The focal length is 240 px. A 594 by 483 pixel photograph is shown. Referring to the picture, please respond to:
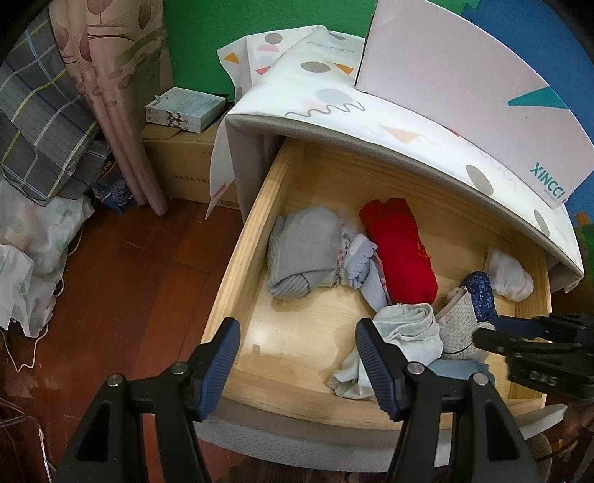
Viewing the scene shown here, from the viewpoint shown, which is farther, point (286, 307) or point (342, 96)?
point (286, 307)

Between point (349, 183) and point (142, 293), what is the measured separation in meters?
0.56

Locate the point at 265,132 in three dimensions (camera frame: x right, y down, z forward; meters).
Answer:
(-0.024, -0.082, 0.163)

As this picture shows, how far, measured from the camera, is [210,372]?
0.07 meters

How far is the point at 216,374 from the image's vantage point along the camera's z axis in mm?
74

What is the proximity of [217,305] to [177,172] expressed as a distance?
506 millimetres

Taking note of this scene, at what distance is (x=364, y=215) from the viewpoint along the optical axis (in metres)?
0.26

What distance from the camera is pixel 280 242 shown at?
0.646 feet

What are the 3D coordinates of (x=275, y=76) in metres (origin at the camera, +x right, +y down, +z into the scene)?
(-0.020, -0.156, 0.181)

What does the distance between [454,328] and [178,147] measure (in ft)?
1.91

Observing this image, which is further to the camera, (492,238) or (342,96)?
(492,238)

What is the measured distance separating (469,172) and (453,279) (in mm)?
163

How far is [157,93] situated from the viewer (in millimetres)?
446

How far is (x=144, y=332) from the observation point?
467 millimetres

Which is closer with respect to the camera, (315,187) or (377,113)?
(377,113)

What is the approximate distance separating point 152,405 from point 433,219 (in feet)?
1.16

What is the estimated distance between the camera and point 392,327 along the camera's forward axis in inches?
7.02

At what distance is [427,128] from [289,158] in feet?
0.44

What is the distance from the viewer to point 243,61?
32.4cm

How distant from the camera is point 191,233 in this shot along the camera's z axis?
1.980 feet

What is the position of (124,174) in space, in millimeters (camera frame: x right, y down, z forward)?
(-446, -183, 475)

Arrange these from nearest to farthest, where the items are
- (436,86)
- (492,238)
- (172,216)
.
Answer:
(436,86) → (492,238) → (172,216)

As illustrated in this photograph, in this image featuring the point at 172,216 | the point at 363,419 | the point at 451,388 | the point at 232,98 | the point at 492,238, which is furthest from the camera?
the point at 172,216
